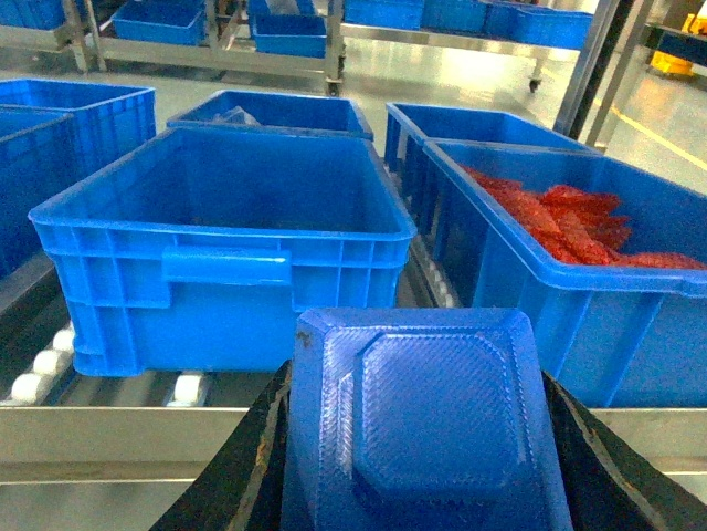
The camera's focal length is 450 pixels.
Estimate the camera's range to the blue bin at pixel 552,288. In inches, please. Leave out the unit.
14.2
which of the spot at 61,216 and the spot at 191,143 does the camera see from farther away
spot at 191,143
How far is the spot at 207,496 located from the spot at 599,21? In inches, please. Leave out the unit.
46.0
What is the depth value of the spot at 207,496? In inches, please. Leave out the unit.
2.4
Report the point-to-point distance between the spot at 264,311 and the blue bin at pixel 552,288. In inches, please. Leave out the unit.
9.7
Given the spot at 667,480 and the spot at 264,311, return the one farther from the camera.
spot at 264,311
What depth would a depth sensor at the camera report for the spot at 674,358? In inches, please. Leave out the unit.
16.0
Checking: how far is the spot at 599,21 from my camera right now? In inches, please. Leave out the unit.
37.1
